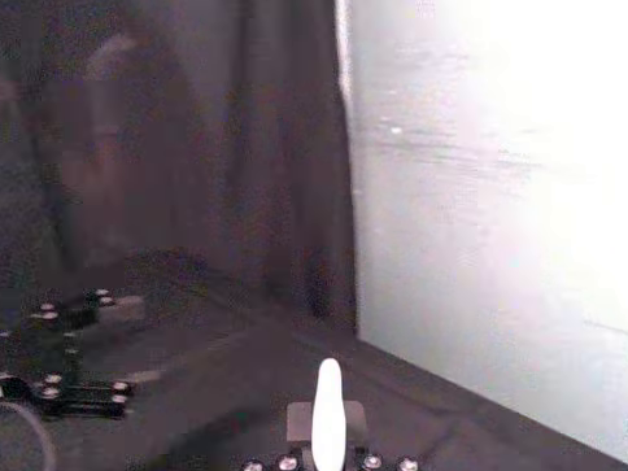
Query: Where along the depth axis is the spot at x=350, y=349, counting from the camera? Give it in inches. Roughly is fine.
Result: 21 in
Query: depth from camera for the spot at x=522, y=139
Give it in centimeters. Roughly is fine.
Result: 67 cm
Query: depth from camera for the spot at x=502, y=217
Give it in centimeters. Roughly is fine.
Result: 73 cm
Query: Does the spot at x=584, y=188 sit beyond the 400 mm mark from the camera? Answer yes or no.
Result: yes
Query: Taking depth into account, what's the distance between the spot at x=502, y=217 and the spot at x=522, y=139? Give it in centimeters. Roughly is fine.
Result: 11 cm
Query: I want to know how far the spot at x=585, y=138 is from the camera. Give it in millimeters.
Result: 616 mm
